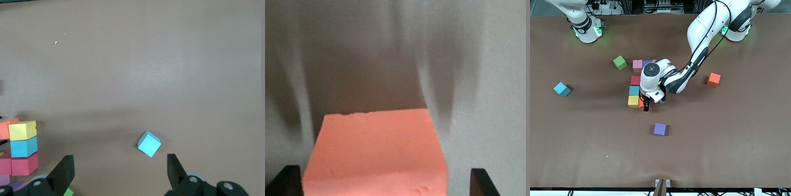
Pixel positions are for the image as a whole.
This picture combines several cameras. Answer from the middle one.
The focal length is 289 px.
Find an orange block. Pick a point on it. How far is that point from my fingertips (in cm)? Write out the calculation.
Where the fingertips would meet: pixel (385, 183), depth ≈ 16.4 cm
Orange block: pixel (376, 179), depth ≈ 11.5 cm
Forward = object depth - fingertip depth = 11.5 - 16.4 = -4.9 cm
Right of the fingertips ≈ -0.1 cm
Down from the fingertips ≈ -2.0 cm
Straight-line distance = sqrt(forward^2 + right^2 + down^2) = sqrt((-4.9)^2 + (-0.1)^2 + (-2.0)^2) = 5.3 cm
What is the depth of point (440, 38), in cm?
16.1
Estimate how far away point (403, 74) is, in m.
0.166
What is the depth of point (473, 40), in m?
0.163
